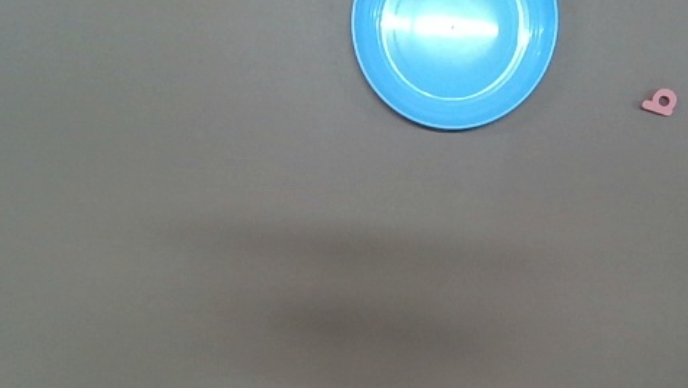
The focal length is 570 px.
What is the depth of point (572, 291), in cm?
61.9
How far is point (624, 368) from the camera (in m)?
0.639
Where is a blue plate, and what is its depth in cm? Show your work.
Position in the image: (455, 0)
Edges: (352, 21), (557, 21)
Apparent size = 557 - 352 = 205 px
Real size: about 19.6 cm
Depth = focal length * real size / apparent size = 570 * 19.6 / 205 = 54.5 cm
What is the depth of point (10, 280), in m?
0.616
